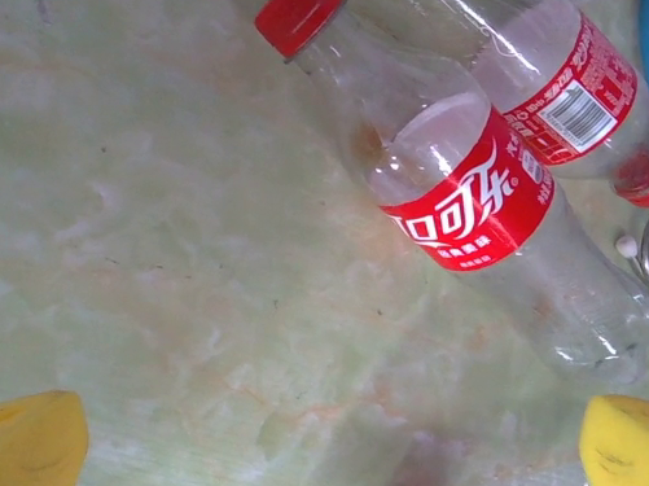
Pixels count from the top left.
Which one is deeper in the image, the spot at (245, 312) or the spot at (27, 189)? It's the spot at (245, 312).
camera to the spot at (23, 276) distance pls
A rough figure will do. 17 centimetres or so.
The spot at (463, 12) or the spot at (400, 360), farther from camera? Probably the spot at (400, 360).
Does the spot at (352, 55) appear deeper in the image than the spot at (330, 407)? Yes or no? No
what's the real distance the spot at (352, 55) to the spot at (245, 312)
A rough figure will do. It comes to 11 centimetres.
